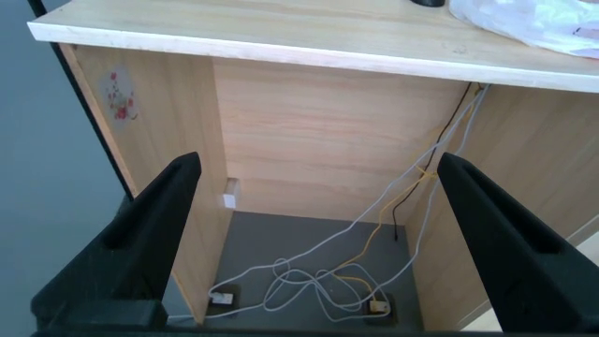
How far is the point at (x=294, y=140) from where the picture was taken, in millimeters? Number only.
1061
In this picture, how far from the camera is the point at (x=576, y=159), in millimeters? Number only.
575
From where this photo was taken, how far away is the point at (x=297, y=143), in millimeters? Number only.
1071
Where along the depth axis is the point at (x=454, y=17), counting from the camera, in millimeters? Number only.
438
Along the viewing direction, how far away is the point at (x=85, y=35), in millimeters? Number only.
331
